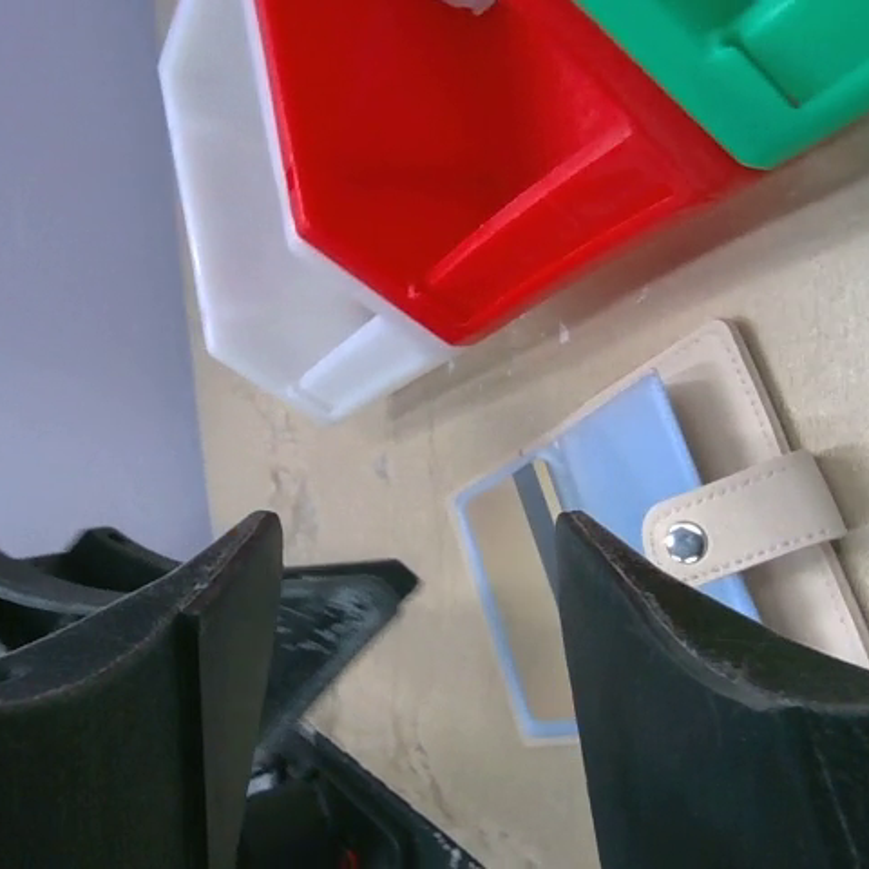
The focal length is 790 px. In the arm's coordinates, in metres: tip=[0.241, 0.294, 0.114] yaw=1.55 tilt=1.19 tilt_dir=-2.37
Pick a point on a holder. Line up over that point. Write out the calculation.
Holder: pixel (712, 525)
Spot straight below the gripper: (707, 481)
Offset right in the image ≈ 0.003 m
Offset up in the image ≈ -0.010 m
Image right, in the arm's axes = (cos(yaw), sin(yaw)) = (cos(1.55), sin(1.55)) = (0.021, 1.000)
Image up, in the arm's axes = (-sin(yaw), cos(yaw)) = (-1.000, 0.021)
Move = offset right · image right + offset up · image up = 0.003 · (0.021, 1.000) + (-0.010) · (-1.000, 0.021) = (0.010, 0.003) m
Target = tip + move = (0.241, 0.294) + (0.010, 0.003) = (0.251, 0.297) m
Distance to move = √(0.010² + 0.003²) = 0.010 m
Already lined up (within 0.02 m)? 0.010 < 0.02, so yes
